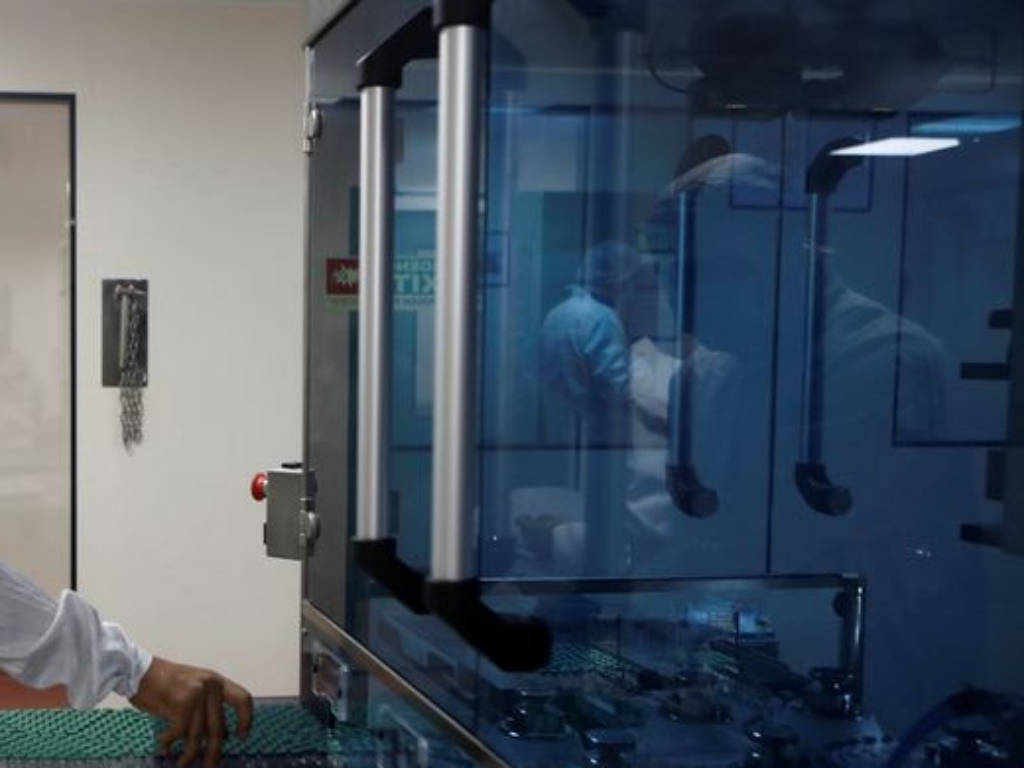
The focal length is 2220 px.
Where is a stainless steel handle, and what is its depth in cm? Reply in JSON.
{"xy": [457, 300], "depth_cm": 190.5}
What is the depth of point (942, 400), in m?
1.90
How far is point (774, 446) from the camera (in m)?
2.02
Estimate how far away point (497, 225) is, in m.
2.20
